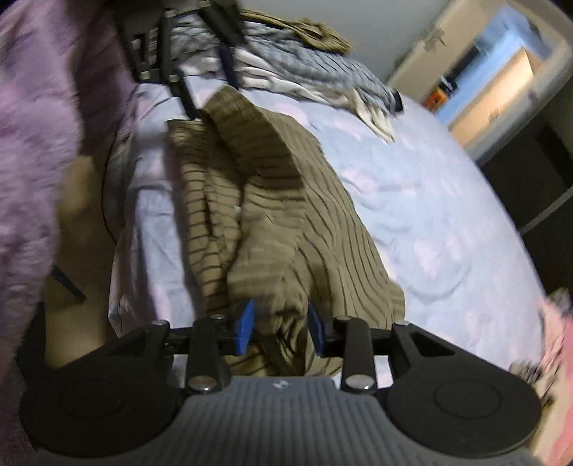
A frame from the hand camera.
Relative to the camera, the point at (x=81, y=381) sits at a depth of 44 millimetres.
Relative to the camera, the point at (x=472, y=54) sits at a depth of 2313 millimetres.
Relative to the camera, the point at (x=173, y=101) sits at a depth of 349 millimetres.
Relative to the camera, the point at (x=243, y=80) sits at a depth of 441 millimetres.
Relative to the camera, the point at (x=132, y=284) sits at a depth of 265 millimetres.
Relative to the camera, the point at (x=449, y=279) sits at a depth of 439 millimetres.
